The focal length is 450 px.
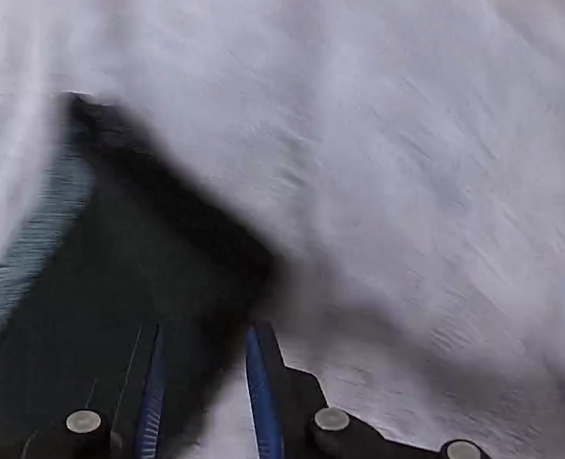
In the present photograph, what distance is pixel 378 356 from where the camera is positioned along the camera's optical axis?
0.142 meters

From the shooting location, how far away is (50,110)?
0.712ft

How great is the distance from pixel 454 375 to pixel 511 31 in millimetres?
115

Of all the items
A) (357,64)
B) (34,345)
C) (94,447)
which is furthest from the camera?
(34,345)

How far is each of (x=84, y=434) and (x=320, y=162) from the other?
0.115 meters

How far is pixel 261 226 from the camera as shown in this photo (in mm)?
164

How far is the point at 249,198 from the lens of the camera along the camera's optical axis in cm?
16.6

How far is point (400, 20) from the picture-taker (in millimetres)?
143

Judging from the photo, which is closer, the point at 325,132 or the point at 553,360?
the point at 553,360

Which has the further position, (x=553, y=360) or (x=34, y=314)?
(x=34, y=314)

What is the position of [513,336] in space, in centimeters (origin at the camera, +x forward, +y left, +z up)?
(12.4, -7.4, -3.3)

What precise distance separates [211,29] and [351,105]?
0.072 metres

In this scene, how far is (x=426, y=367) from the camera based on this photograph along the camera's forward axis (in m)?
0.136

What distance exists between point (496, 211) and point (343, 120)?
60mm

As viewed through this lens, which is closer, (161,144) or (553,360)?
(553,360)

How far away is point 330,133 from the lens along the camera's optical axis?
15.3 cm

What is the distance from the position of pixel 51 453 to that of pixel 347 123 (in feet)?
0.431

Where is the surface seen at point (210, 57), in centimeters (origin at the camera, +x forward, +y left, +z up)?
(17.5, 2.8, 7.2)

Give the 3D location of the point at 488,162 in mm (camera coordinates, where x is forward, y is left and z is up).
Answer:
(130, -66, 20)

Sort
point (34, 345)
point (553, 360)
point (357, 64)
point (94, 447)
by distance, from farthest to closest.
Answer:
point (34, 345) > point (357, 64) > point (553, 360) > point (94, 447)

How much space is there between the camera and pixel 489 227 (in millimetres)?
130

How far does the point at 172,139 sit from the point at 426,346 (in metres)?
0.129

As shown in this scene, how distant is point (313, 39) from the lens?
0.512 feet
